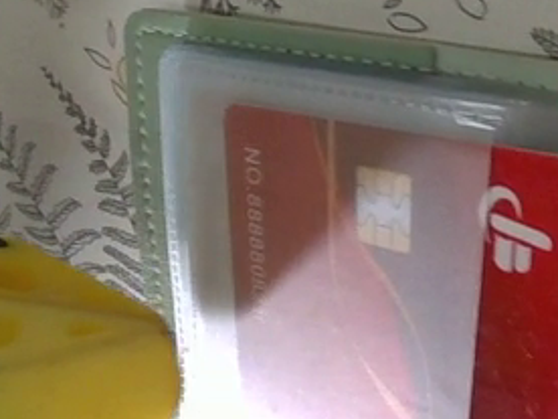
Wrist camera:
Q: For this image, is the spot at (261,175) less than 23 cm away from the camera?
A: yes
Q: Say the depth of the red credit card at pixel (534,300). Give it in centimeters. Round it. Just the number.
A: 9
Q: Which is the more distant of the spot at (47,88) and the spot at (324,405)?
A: spot at (47,88)
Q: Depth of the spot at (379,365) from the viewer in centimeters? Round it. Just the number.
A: 11
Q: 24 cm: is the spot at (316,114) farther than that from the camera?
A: no
